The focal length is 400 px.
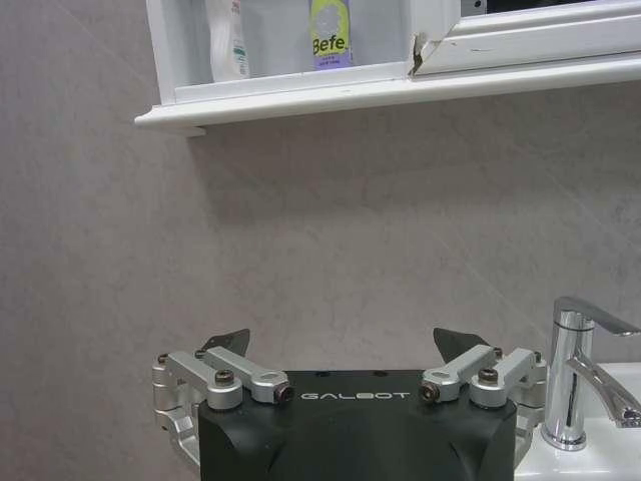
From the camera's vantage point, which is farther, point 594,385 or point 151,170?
point 151,170

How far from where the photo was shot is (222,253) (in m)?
0.553

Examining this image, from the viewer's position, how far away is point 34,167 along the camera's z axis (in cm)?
54.8

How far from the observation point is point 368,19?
485 mm

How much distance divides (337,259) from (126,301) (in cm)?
31.8

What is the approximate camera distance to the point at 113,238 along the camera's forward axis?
56.1cm

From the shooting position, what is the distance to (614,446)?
0.480 m

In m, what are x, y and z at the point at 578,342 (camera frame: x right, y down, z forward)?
(0.292, 0.111, 0.443)

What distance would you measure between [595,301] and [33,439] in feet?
2.912

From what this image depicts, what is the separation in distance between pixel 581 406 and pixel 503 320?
0.132m

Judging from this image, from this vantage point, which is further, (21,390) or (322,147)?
(21,390)

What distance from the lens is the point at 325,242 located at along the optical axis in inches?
21.23

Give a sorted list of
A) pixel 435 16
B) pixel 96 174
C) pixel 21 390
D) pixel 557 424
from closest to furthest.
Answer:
pixel 435 16
pixel 557 424
pixel 96 174
pixel 21 390

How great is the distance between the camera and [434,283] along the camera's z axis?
1.773 ft

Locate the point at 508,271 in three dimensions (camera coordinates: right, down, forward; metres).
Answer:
(0.252, 0.036, 0.530)

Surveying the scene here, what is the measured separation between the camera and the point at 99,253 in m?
0.566

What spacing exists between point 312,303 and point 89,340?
1.150 feet

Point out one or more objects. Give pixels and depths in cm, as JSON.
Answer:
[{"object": "tap", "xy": [580, 371], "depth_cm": 43.5}]
